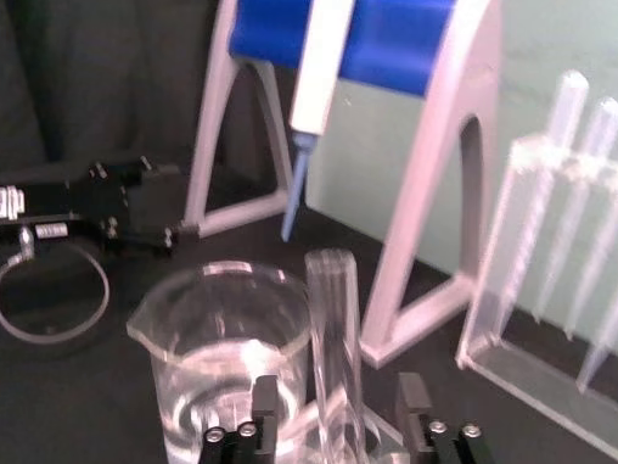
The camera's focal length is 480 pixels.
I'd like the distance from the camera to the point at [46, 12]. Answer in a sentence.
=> The depth of the point at [46, 12] is 69.1 cm.
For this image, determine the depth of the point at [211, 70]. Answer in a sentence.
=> The estimated depth of the point at [211, 70] from the camera is 52.4 cm.
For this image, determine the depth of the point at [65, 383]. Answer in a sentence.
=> Along the camera's viewing axis, the point at [65, 383] is 36.2 cm out.
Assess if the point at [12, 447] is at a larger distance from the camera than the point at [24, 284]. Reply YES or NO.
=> NO
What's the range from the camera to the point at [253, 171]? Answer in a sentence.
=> The point at [253, 171] has a depth from the camera of 102.1 cm.
